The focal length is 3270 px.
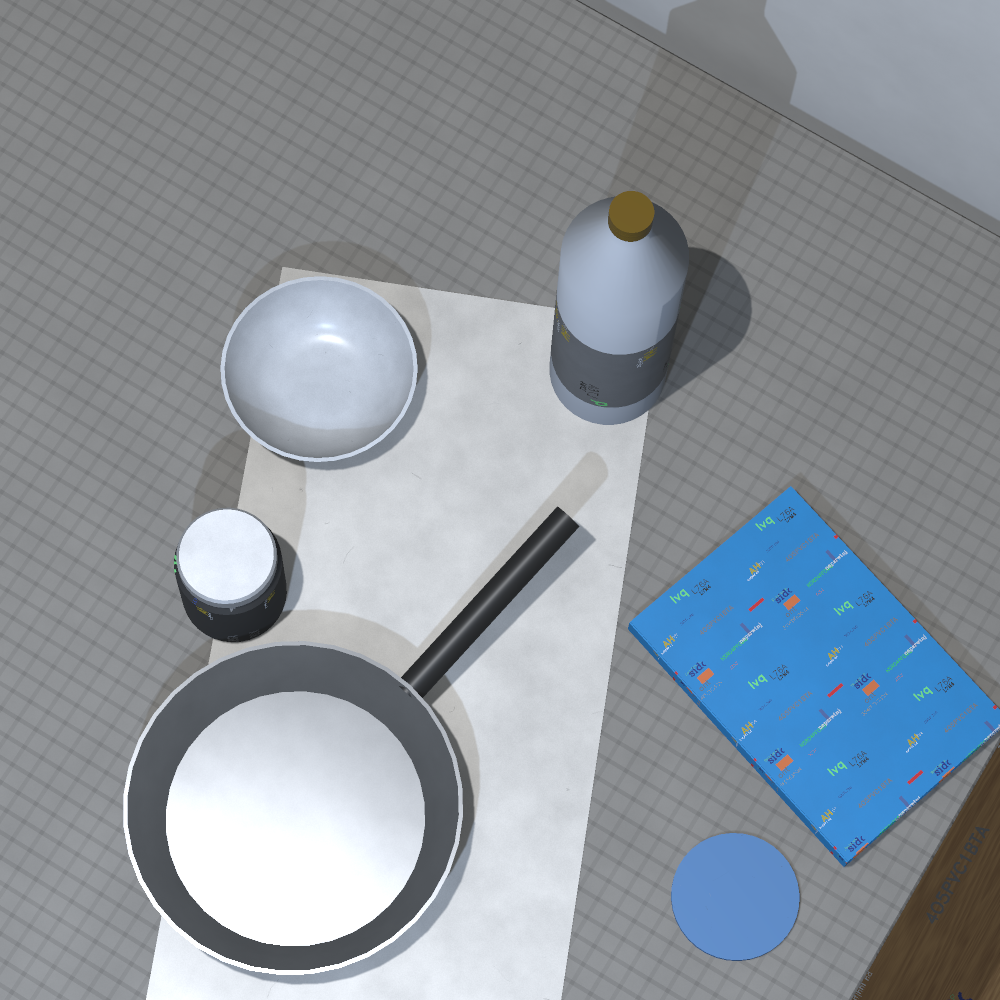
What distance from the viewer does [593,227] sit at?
2200 mm

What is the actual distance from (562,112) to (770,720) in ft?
1.661

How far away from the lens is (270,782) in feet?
7.723

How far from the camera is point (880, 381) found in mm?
2459

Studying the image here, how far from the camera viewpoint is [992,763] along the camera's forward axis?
304.8cm

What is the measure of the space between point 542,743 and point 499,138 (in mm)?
476

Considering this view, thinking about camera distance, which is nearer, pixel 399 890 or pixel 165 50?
pixel 399 890

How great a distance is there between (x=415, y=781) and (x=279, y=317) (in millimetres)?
365

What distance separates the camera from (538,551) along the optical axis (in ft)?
7.682

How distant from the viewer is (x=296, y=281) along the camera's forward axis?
2.429 meters

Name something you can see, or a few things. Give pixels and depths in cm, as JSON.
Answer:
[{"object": "jar", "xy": [230, 575], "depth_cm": 229.8}, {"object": "bowl", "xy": [319, 369], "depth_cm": 244.8}]

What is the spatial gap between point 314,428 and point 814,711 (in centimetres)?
42.5

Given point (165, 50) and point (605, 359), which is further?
point (165, 50)

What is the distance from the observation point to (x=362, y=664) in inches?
92.26

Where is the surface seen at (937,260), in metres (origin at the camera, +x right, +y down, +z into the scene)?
(0.333, -0.182, 2.489)

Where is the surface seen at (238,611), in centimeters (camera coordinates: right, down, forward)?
(-18.5, 7.9, 231.0)

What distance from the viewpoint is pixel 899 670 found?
2373mm

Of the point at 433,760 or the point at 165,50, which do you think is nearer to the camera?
the point at 433,760
